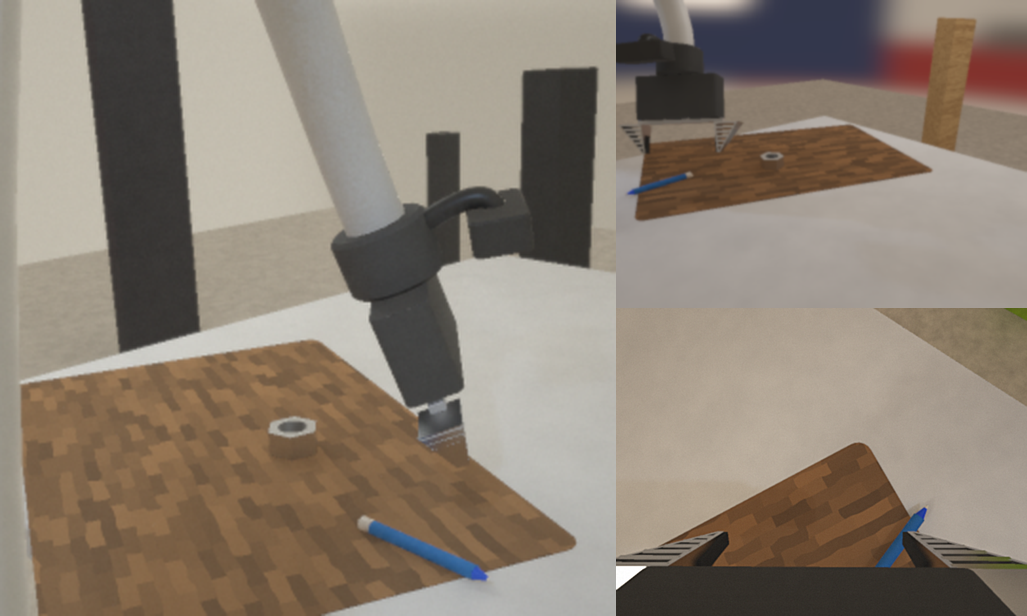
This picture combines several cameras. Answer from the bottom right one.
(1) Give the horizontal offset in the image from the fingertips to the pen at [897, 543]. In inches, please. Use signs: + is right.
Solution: 2.6
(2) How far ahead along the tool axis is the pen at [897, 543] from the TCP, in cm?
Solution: 4.8
